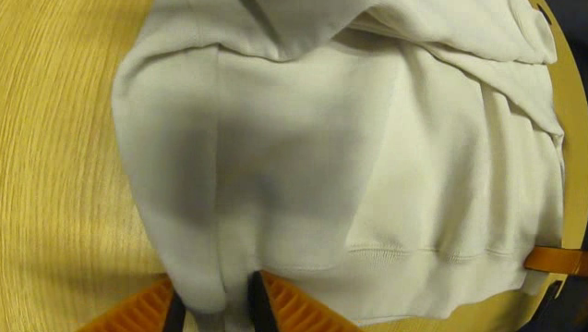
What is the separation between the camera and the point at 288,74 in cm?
13.9

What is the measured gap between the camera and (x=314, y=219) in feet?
0.46

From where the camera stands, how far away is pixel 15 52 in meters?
0.11

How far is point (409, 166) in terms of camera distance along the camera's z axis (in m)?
0.16

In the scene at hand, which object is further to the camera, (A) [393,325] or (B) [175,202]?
(A) [393,325]

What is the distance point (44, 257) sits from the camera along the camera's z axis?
0.12 m

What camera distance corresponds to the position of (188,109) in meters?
0.13

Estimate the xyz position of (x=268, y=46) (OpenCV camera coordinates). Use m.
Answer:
(-0.010, -0.066, 0.134)

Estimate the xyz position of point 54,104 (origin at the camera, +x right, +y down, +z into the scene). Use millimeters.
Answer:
(-128, -39, 118)

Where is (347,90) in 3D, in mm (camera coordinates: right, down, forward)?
(29, -44, 148)

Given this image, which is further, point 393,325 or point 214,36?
point 393,325

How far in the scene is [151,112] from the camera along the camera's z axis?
123 mm

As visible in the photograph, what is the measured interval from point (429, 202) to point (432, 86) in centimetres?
7.8

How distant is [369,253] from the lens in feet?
0.51

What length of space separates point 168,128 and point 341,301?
0.456 ft

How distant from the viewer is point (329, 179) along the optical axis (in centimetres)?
14.2

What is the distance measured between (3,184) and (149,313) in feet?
0.41

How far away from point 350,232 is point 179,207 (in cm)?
8.8

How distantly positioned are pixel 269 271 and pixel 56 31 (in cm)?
19.9
